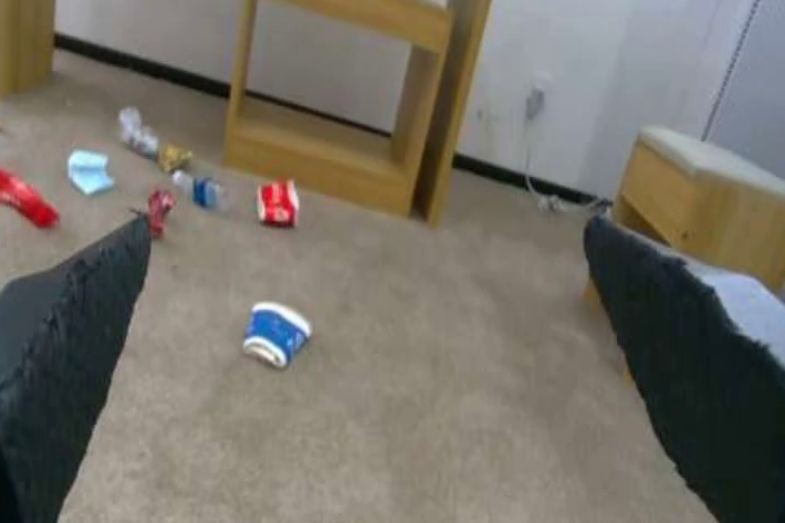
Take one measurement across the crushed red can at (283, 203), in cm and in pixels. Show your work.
Physical size ≈ 10.9 cm
Edge pixels: (257, 203), (299, 203)
Size in pixels = 299 − 257 = 42 px
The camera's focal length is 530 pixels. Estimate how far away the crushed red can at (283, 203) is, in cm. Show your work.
Depth = focal length × physical size / size in pixels = 530 × 10.9 / 42 = 137.5 cm
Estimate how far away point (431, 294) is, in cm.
129.3
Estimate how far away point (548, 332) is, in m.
1.304
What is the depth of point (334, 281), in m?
1.213
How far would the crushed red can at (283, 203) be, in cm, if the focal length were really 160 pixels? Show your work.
Depth = focal length × physical size / size in pixels = 160 × 10.9 / 42 = 41.5 cm
